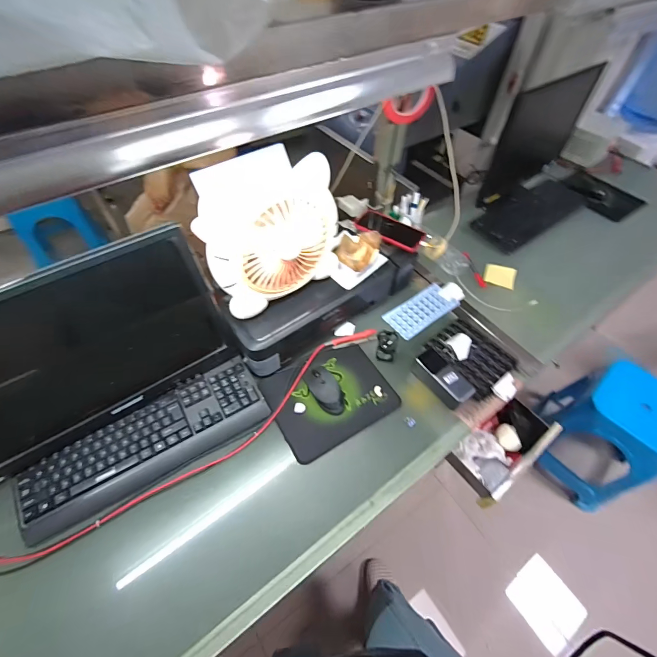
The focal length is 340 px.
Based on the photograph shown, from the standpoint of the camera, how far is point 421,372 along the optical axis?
75.6 cm

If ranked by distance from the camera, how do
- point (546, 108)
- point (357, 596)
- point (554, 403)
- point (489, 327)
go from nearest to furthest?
point (489, 327)
point (546, 108)
point (357, 596)
point (554, 403)

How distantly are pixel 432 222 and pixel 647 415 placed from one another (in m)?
0.91

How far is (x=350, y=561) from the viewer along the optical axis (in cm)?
113.1

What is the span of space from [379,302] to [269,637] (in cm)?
101.8

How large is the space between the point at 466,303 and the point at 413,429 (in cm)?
37.4

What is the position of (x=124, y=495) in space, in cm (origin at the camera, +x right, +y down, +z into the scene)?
(-35.6, 29.1, 58.9)

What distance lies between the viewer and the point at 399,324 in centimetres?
83.9

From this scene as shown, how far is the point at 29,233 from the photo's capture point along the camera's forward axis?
1523 mm

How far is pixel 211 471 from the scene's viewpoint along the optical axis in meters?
0.66

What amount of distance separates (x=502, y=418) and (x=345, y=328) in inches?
17.05

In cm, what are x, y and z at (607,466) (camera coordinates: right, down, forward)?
(115.5, 57.1, 139.9)

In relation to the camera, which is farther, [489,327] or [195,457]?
[489,327]

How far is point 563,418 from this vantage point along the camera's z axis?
4.672 feet

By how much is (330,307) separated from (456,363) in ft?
1.01

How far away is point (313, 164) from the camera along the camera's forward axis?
1.865 feet

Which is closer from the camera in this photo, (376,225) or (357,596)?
(376,225)

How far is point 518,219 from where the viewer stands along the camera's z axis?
108.1 cm

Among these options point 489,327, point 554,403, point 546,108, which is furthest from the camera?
point 554,403

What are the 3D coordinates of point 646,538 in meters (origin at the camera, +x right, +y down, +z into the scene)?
(1.328, 0.876, 1.410)

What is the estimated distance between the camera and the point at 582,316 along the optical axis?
48.83 inches

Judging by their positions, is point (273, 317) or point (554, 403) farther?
point (554, 403)

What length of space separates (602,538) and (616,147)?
176.5 cm
